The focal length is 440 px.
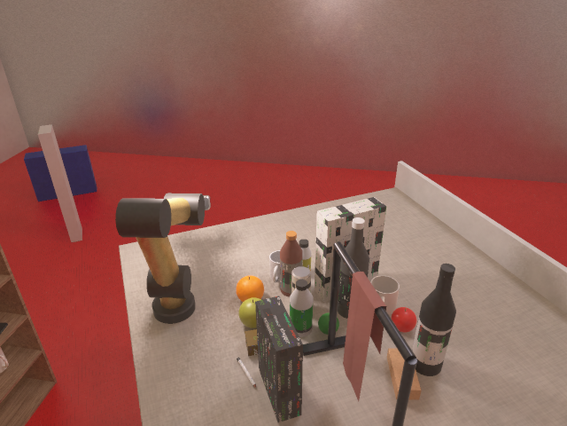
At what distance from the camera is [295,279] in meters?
1.185

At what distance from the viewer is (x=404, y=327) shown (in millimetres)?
1152

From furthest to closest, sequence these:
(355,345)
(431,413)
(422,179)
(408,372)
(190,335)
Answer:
(422,179), (190,335), (431,413), (355,345), (408,372)

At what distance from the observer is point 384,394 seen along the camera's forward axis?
3.343 ft

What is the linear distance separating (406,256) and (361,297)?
0.680 m

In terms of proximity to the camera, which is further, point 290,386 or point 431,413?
point 431,413

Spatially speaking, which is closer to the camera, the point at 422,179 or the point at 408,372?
the point at 408,372

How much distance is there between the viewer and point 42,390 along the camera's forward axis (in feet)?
6.700

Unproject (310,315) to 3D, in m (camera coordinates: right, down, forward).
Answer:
(0.071, 0.268, 1.147)

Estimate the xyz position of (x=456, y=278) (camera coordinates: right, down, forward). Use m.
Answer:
(0.544, 0.204, 1.376)

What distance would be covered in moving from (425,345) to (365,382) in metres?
0.169

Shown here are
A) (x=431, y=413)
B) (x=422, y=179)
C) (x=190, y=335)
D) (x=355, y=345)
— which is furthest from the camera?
(x=422, y=179)

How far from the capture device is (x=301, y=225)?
64.80 inches

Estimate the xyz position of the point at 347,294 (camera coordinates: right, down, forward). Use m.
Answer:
(0.174, 0.219, 1.186)

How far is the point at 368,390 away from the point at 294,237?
1.415ft

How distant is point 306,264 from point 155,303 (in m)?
0.457

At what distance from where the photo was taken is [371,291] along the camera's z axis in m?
0.828

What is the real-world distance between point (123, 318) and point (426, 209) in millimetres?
1737

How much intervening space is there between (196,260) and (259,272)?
0.224m

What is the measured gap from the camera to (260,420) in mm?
966

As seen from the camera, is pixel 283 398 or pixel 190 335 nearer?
pixel 283 398

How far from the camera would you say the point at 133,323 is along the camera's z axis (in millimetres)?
1220

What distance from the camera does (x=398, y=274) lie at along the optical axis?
1394 mm
